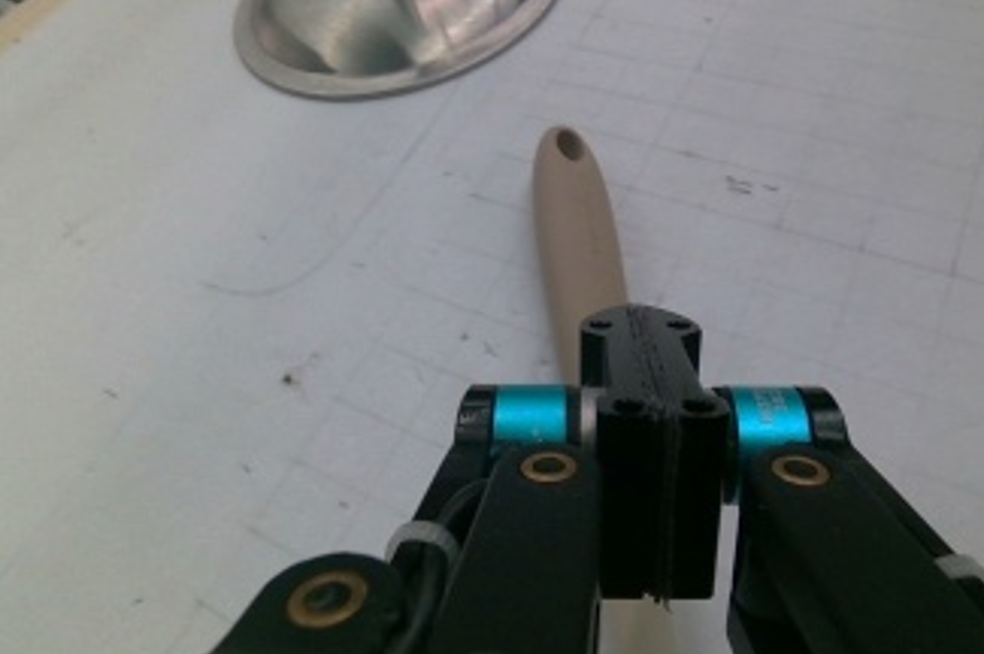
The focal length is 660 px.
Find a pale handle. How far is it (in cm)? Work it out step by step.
Position in the image: (585, 280)
Edges: (543, 259), (618, 246)
Size in pixels = √((618 − 543)² + (259 − 246)²) = 76 px
True size ≈ 2.1 cm
Distance from the camera = focal length × true size ÷ size in pixels = 660 × 2.1 ÷ 76 = 18.2 cm
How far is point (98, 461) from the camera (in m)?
0.182
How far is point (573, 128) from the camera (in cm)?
22.5
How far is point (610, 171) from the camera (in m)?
0.212
